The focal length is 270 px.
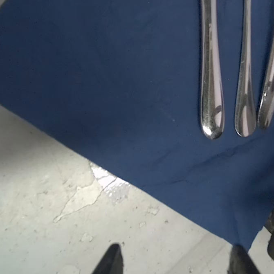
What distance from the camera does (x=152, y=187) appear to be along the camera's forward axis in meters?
0.166

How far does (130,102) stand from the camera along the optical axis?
147 millimetres

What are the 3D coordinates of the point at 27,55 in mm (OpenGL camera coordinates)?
(-46, 34, -125)

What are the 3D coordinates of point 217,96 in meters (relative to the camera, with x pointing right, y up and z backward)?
(0.050, 0.023, -0.162)

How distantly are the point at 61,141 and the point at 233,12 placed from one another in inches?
4.60

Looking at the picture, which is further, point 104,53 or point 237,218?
point 237,218

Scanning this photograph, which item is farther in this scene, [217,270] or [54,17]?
[217,270]

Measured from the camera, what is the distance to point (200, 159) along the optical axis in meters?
0.172

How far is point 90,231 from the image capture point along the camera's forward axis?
16.4 cm

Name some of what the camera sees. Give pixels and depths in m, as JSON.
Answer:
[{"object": "navy-blue square paper napkin", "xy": [111, 32], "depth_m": 0.135}]

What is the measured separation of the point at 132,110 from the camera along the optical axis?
0.149m

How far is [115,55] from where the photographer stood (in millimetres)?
138

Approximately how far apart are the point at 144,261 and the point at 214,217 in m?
0.051

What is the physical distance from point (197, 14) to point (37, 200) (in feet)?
0.402

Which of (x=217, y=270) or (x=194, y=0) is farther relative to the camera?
(x=217, y=270)

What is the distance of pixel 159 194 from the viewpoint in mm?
168

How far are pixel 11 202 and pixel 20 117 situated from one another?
0.134 ft

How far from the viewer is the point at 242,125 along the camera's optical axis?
0.177 m
